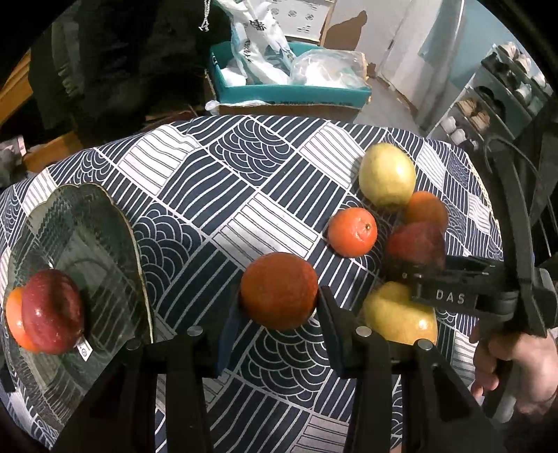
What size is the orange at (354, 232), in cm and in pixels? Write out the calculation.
Physical size ≈ 4.4 cm
Edge pixels: (327, 232), (377, 232)
Size in pixels = 377 − 327 = 50 px
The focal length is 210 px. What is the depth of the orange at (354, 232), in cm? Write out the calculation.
Distance from the camera = focal length × physical size ÷ size in pixels = 210 × 4.4 ÷ 50 = 18.5 cm
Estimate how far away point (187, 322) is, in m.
0.132
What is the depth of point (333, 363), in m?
0.073
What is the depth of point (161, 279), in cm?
14.2
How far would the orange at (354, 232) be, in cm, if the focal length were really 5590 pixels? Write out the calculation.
Distance from the camera = focal length × physical size ÷ size in pixels = 5590 × 4.4 ÷ 50 = 491.9 cm
